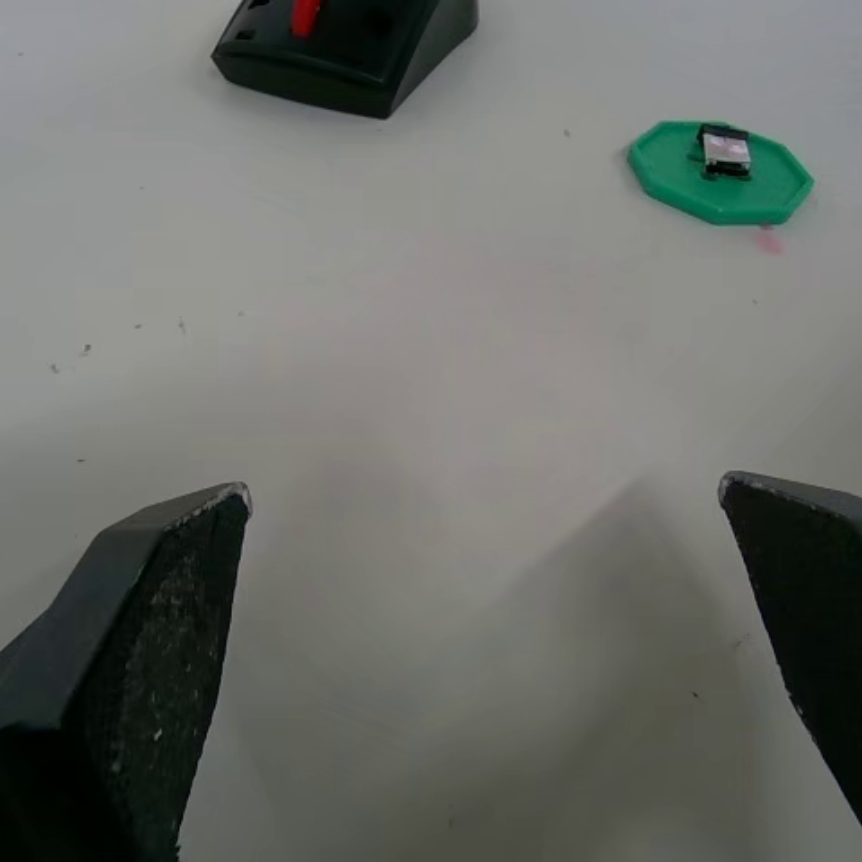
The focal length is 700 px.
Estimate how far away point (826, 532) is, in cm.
7.7
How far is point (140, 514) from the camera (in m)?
0.083
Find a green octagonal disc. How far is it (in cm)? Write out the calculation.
Location: (665, 157)
Opposite edges: (630, 157), (807, 193)
Span in the image = √((807 - 630)² + (193 - 157)²) = 181 px
Actual span ≈ 4.6 cm
Distance from the camera = focal length · actual span / span in the image = 700 · 4.6 / 181 = 17.8 cm
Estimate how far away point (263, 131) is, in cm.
19.8
